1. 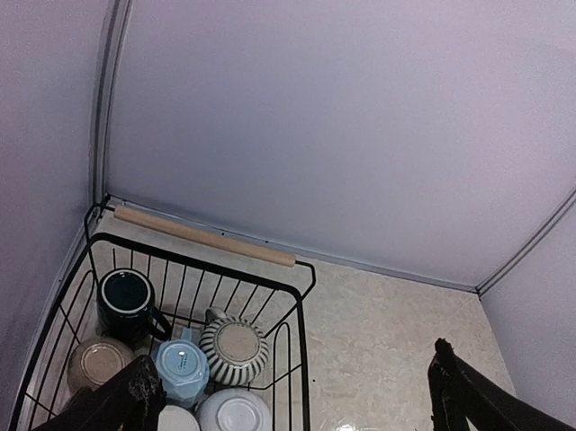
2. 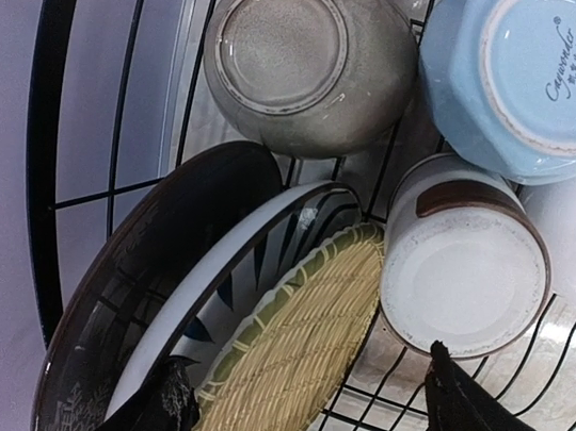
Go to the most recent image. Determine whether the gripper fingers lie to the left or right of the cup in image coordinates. left
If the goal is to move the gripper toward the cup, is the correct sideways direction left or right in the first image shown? left
